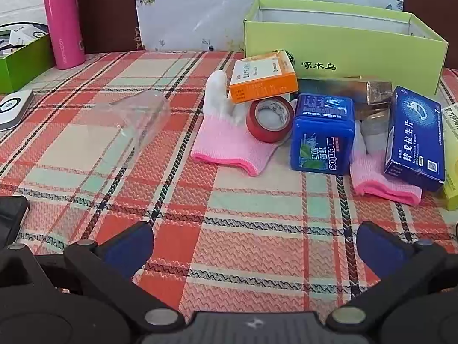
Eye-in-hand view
Is the right half of the image free of the blue pack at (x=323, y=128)?
=> No
Relative to the blue pack, is steering to the right a move away from or toward it?
=> Toward
